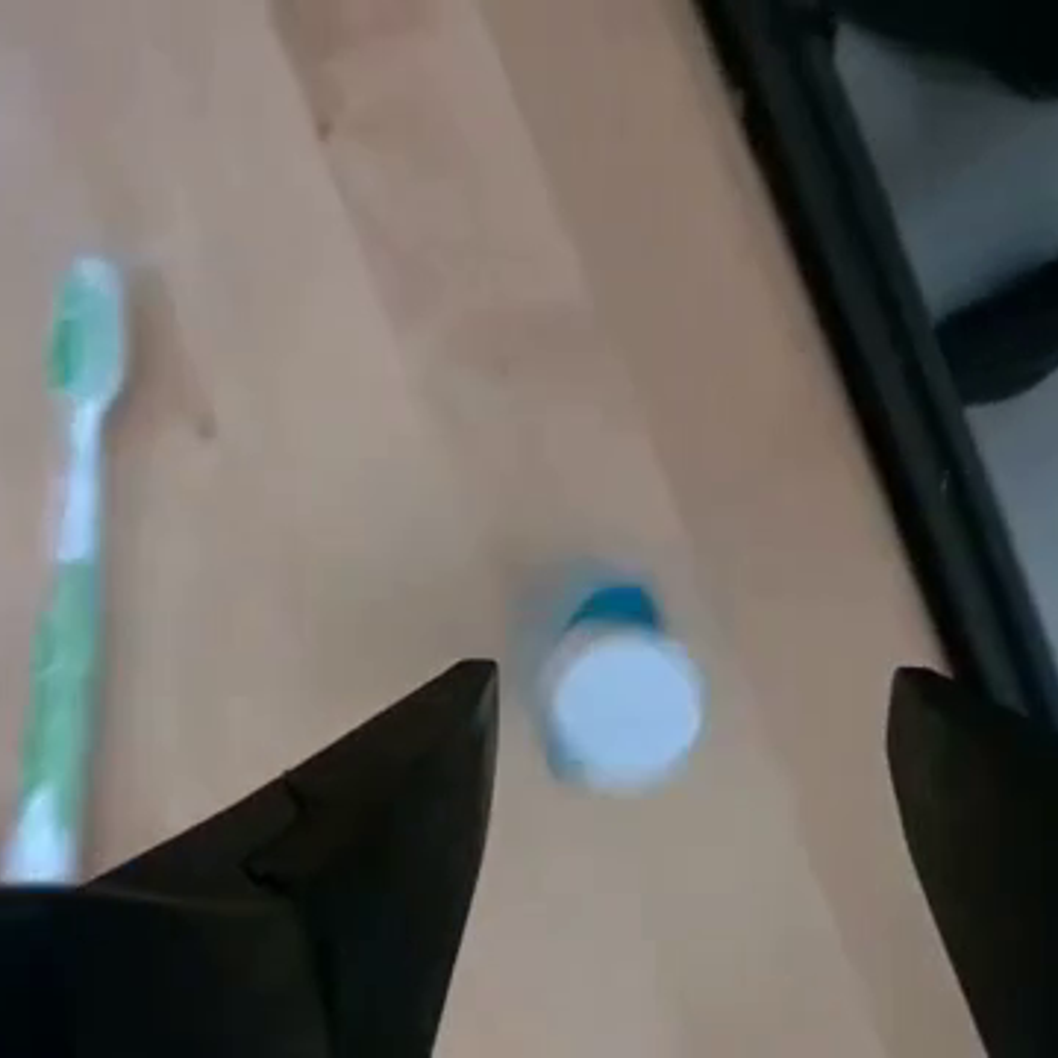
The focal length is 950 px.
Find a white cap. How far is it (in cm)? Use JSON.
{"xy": [624, 686], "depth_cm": 14.0}
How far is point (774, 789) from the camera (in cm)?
23.7
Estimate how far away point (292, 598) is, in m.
0.221
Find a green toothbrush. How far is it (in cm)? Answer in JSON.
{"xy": [86, 357], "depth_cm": 20.4}
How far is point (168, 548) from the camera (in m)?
0.217
